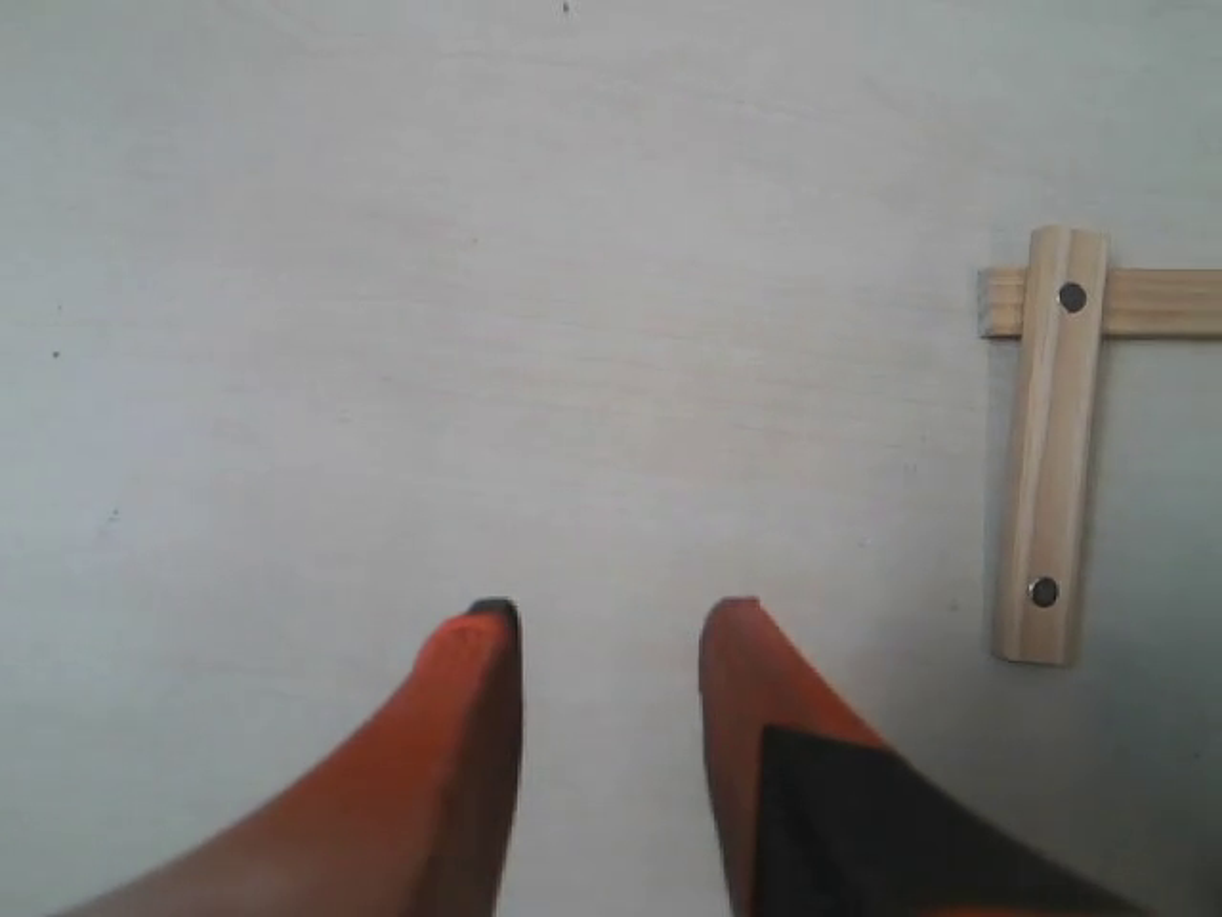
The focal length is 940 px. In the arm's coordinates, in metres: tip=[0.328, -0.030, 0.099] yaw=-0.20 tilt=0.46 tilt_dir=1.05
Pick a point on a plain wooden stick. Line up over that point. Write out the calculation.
Plain wooden stick: pixel (1037, 612)
Where the gripper would land: (544, 582)
Error right in the picture ≈ 0.122 m
Error up in the picture ≈ -0.007 m
Picture right, in the arm's axes = (cos(yaw), sin(yaw)) = (cos(-0.20), sin(-0.20)) = (0.980, -0.199)
Picture up, in the arm's axes = (-sin(yaw), cos(yaw)) = (0.199, 0.980)
Move = error right × picture right + error up × picture up = 0.122 × (0.980, -0.199) + (-0.007) × (0.199, 0.980) = (0.118, -0.031) m
Target = tip + move = (0.328, -0.030) + (0.118, -0.031) = (0.446, -0.061) m
Distance to move = √(0.118² + (-0.031)²) = 0.122 m
Already lined up (within 0.02 m)? 0.122 ≥ 0.02, so no
